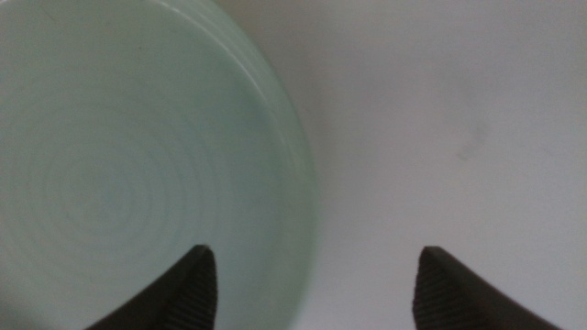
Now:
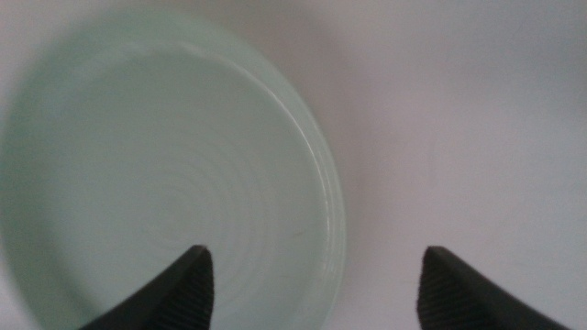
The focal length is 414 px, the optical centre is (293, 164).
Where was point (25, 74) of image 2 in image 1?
out of view
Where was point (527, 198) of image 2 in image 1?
out of view
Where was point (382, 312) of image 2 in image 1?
out of view
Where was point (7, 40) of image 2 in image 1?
out of view
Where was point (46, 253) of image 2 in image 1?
out of view
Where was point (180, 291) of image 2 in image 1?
on the gripper
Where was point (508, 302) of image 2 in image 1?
on the gripper
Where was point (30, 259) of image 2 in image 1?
out of view
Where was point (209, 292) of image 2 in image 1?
on the gripper
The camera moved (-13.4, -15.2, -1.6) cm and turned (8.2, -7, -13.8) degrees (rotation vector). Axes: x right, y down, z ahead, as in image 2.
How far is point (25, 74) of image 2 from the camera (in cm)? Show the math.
Same point in image 1: out of view, so can't triangulate
Estimated depth ~ 22.5 cm
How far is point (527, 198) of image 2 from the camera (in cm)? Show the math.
Same point in image 1: out of view, so can't triangulate
Estimated depth ~ 20.0 cm
